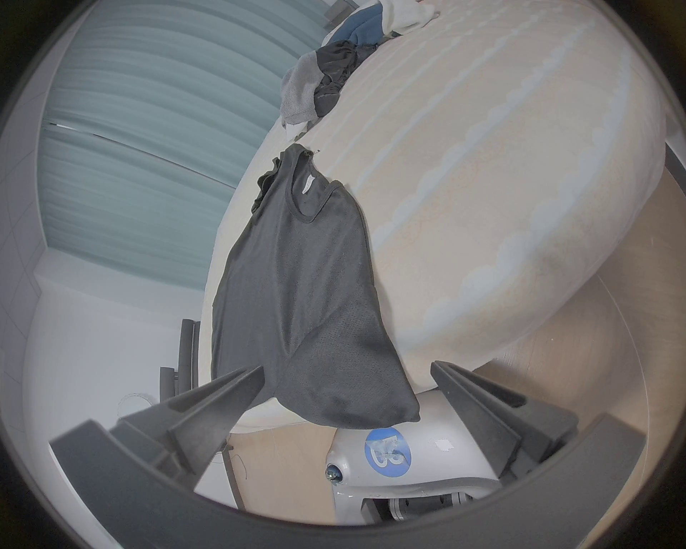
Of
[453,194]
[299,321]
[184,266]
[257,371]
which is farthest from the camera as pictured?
[184,266]

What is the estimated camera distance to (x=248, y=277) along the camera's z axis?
34.9 cm

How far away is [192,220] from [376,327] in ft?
6.97

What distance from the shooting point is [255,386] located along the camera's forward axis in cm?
8.1

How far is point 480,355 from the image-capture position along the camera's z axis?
0.321 ft

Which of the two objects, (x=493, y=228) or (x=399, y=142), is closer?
(x=493, y=228)

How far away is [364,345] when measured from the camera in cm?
12.4

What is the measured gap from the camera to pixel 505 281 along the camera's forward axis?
8.2 cm

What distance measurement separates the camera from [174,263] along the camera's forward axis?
1734 mm

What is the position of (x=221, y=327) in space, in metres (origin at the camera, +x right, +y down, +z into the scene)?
(-0.337, 0.146, 0.446)

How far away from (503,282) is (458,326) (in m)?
0.04

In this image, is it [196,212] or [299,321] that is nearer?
[299,321]

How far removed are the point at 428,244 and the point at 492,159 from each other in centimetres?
7.6

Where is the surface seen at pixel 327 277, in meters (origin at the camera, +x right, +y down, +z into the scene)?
(-0.014, 0.003, 0.175)

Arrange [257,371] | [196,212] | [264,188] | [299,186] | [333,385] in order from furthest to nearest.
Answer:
1. [196,212]
2. [264,188]
3. [299,186]
4. [333,385]
5. [257,371]

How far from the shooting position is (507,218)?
8.2 centimetres

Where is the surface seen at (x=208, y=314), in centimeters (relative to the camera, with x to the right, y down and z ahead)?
(-60.6, 17.9, 71.4)

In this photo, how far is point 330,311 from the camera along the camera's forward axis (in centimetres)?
15.7

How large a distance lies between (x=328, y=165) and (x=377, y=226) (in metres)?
0.16

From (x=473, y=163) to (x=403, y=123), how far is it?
0.10m

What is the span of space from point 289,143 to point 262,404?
59.2cm

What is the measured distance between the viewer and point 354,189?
18.8 cm
